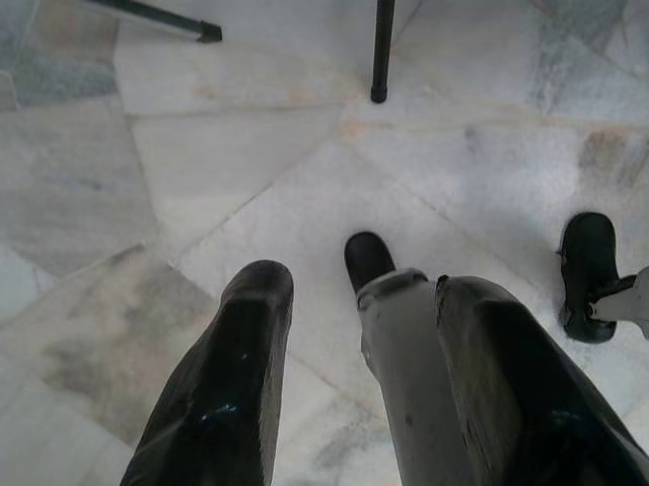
[request] depth of the marble floor near (183, 172)
a) 129.6 cm b) 64.4 cm
[reply] b
[request] Camera-to-spot at pixel (350, 280) range?
a) 62.6 cm b) 44.1 cm
[reply] a
[request] Is the separation between the spot at pixel (605, 367) and the camera under 100 cm?
a) No b) Yes
[reply] b
[request] At what distance from the camera does the spot at pixel (121, 196) appear?
a) 22.8 cm b) 110.2 cm c) 38.6 cm d) 65.2 cm
[reply] d
[request] Estimate depth: the spot at pixel (81, 179).
a) 65.1 cm b) 131.6 cm c) 265.8 cm d) 537.0 cm
[reply] a
[request] what depth is the spot at pixel (172, 44) at
a) 36.7 cm b) 63.2 cm c) 108.7 cm
[reply] b
[request] Is the spot at pixel (99, 370) more distant from the camera than 41 cm?
a) No b) Yes
[reply] b
